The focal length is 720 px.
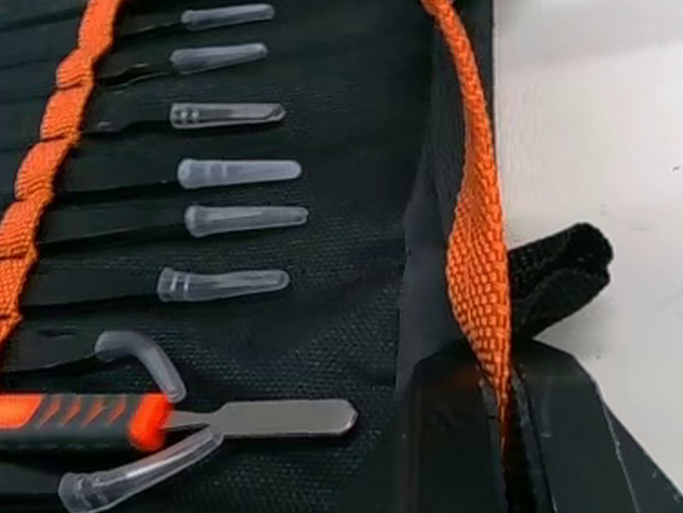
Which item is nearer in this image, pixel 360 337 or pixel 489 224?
pixel 489 224

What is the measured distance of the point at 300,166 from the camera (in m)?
0.15

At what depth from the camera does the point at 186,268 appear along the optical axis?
5.72 inches

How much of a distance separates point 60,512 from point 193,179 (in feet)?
0.23

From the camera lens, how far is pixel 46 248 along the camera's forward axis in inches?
6.30

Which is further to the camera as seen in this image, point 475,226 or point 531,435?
point 475,226

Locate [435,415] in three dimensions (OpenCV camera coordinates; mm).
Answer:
(9, 16, 69)

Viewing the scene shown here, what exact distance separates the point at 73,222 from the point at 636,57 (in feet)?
0.41

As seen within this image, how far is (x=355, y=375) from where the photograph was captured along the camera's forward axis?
11.7 centimetres

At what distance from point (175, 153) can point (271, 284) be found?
46mm

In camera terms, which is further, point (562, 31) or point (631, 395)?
point (562, 31)

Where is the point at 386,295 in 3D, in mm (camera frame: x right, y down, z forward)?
(8, 7, 124)

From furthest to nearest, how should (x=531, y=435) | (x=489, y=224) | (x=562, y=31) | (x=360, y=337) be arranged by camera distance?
(x=562, y=31) → (x=360, y=337) → (x=489, y=224) → (x=531, y=435)

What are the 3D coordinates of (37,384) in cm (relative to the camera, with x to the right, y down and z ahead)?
(-5.7, 2.4, 14.0)

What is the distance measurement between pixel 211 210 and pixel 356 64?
46mm

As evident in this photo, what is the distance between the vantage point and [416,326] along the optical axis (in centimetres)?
11.6

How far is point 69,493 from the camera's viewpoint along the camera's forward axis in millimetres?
116

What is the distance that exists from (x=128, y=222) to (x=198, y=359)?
40mm

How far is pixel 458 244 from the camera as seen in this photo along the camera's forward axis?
9.2 centimetres

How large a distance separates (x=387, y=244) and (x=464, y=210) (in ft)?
0.12

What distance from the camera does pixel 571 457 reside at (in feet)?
0.21

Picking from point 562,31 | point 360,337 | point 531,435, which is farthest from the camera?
point 562,31

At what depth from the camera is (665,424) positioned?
106mm
